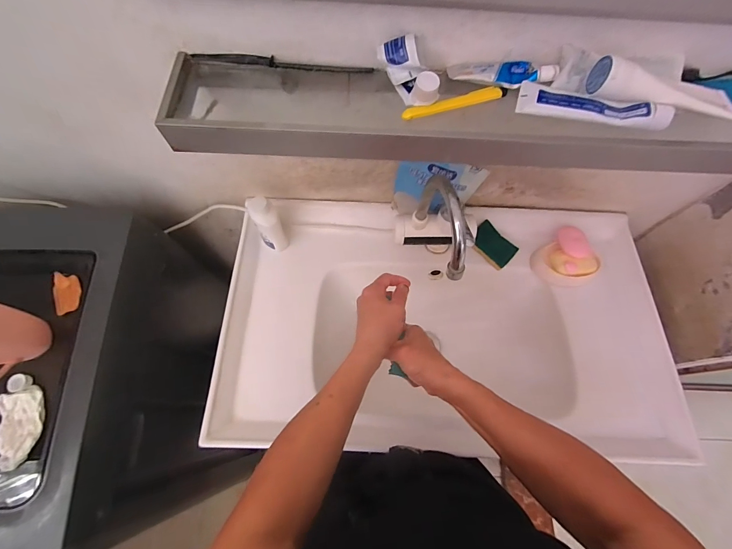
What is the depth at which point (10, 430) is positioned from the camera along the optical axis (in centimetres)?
47.2

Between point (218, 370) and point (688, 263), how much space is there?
910 mm

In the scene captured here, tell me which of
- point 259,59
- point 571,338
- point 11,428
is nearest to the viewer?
point 259,59

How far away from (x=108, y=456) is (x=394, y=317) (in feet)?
1.629

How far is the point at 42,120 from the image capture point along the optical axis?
1.851 feet

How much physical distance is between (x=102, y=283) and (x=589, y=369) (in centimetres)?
86.3

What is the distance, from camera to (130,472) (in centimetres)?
55.3

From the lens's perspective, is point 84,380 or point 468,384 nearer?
point 468,384

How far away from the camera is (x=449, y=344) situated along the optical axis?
765 millimetres

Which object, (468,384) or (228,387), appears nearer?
(468,384)

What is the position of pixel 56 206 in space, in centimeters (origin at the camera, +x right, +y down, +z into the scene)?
(-67.4, -14.8, 72.2)

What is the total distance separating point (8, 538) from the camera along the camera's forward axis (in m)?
0.442

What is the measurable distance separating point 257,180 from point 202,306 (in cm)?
35.5

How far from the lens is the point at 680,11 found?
36.1cm

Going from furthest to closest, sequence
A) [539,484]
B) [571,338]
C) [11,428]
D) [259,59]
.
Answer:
1. [571,338]
2. [11,428]
3. [259,59]
4. [539,484]

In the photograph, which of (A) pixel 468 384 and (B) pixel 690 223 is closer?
(A) pixel 468 384

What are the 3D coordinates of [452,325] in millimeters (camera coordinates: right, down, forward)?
(201, 119, 771)

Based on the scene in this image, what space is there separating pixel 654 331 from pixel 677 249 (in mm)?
195

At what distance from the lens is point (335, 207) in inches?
27.36

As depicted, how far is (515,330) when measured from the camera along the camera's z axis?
705 millimetres

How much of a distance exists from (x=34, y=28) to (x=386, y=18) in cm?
45.5

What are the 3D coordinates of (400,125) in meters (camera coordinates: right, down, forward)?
(0.039, -0.171, 0.382)

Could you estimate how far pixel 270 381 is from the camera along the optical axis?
2.060 feet
